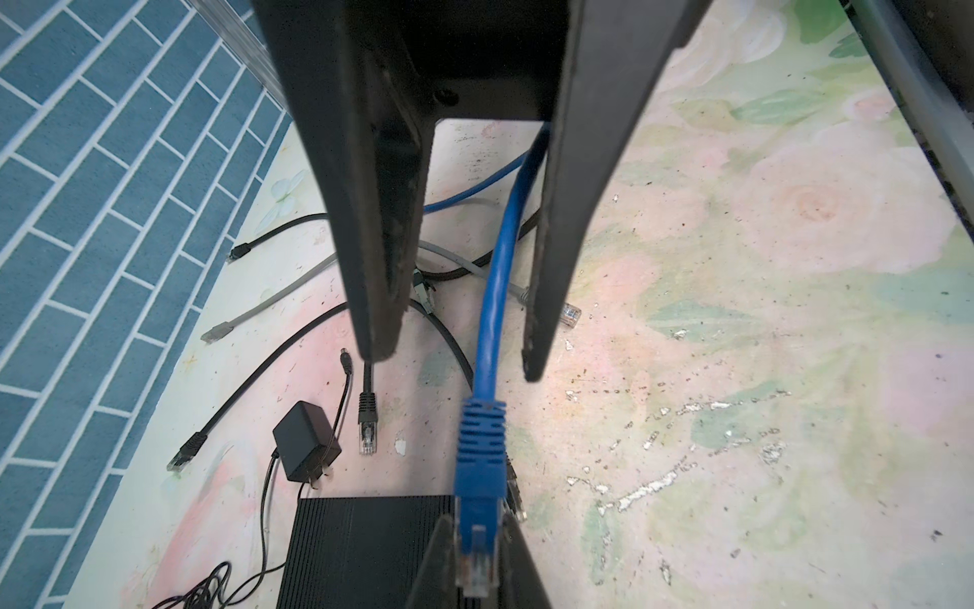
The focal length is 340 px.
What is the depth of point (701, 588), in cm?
15.2
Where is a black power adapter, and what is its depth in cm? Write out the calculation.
Position in the image: (309, 449)
Endpoints: (291, 409), (319, 476)
Size in pixels = √((319 - 291)² + (476 - 409)²) = 73 px
Real size ≈ 5.6 cm
Distance from the camera = focal length · real size / size in pixels = 340 · 5.6 / 73 = 26.1 cm
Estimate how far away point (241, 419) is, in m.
0.353
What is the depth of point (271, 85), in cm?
63.8
